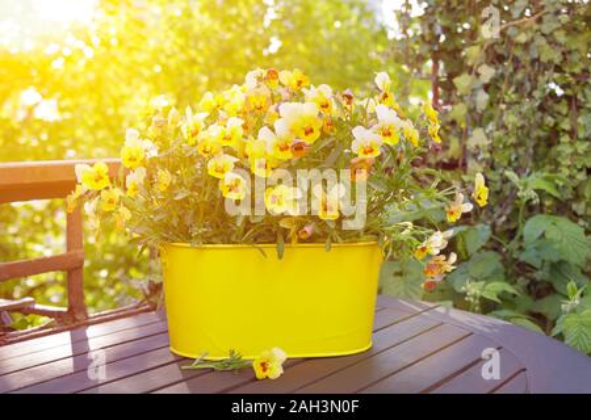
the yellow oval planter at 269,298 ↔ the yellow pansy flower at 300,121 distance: 0.21 metres
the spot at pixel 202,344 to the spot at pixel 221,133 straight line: 0.25 metres
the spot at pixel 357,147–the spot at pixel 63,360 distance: 0.44 metres
